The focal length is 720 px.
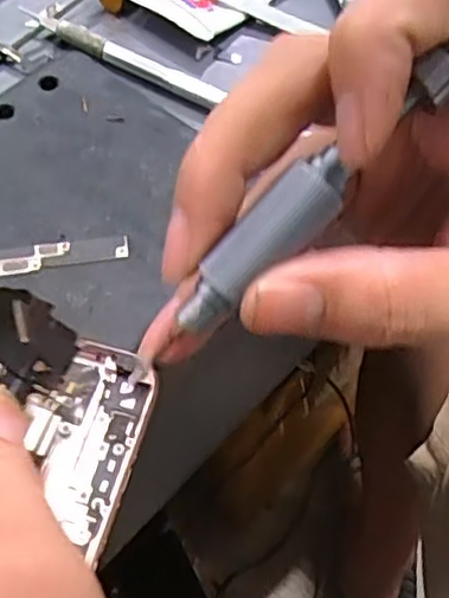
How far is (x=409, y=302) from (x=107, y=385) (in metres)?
0.09

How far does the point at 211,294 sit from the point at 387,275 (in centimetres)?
4.1

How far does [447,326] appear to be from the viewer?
0.544 ft

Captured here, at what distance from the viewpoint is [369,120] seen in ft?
0.49

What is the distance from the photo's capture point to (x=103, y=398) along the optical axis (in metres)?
0.19

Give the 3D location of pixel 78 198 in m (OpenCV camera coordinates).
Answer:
(-0.047, -0.033, 0.234)

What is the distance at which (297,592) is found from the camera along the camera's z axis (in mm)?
869

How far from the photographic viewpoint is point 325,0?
1.048ft

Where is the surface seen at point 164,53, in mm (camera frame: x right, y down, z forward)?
(-25, -102, 300)

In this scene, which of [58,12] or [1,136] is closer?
[1,136]

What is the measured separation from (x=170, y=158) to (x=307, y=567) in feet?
2.43

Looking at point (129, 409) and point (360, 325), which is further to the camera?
point (129, 409)

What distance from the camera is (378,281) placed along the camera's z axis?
161 millimetres

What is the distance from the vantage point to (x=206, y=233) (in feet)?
0.54

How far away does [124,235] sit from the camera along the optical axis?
225 mm

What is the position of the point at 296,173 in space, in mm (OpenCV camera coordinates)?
(16, -29, 162)

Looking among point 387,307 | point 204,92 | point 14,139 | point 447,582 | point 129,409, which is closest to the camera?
point 387,307

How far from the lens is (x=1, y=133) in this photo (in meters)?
0.25

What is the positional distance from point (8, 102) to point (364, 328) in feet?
0.53

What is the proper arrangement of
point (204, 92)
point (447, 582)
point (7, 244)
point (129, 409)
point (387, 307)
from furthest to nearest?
1. point (447, 582)
2. point (204, 92)
3. point (7, 244)
4. point (129, 409)
5. point (387, 307)

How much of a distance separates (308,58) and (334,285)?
5.1 centimetres

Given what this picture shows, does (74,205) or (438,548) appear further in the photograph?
(438,548)

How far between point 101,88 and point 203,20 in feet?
0.21
